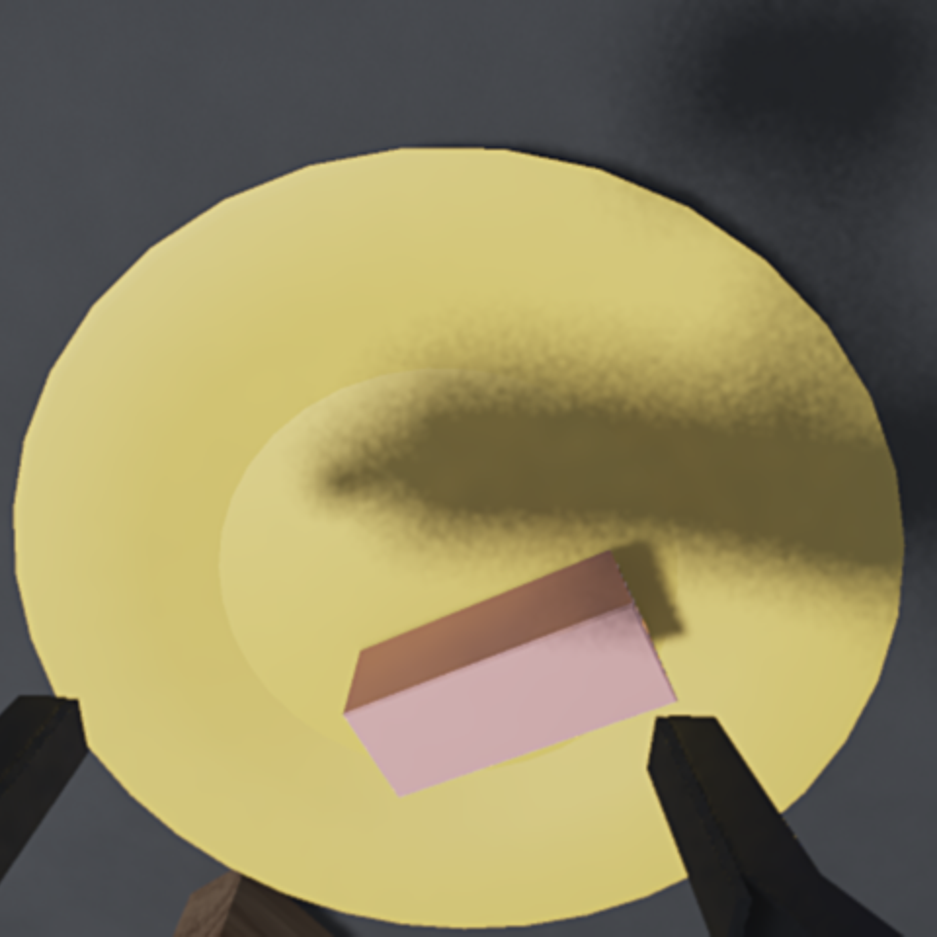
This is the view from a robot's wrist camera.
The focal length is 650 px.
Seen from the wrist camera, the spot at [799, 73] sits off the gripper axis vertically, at 5 inches up.
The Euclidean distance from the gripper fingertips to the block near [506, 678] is 3 inches.
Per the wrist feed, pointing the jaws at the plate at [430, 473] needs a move up.
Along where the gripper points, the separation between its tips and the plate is 3 inches.
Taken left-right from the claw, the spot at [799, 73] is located 4 inches right.
